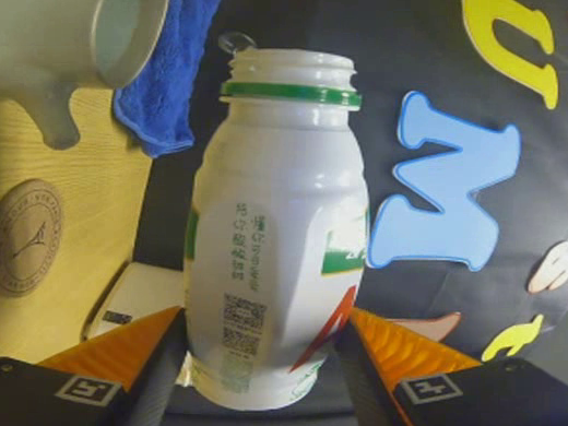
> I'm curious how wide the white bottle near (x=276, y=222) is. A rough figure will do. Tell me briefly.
Best guess: 6 centimetres.
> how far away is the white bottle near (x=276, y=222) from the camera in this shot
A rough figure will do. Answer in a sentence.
The white bottle near (x=276, y=222) sits about 9 centimetres away.
